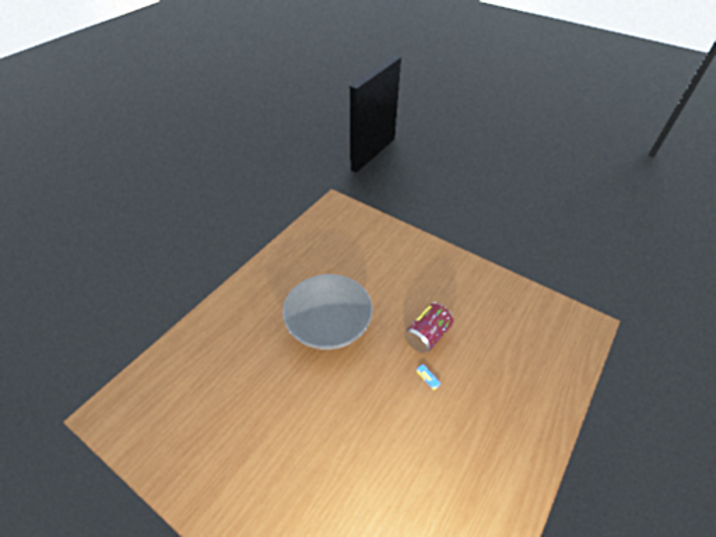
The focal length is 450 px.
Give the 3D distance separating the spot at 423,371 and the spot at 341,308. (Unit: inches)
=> 10.5
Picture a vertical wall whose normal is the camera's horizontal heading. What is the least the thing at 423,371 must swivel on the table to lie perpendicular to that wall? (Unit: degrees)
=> 37
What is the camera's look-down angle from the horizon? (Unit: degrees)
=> 49
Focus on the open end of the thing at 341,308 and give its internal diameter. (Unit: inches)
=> 8.4
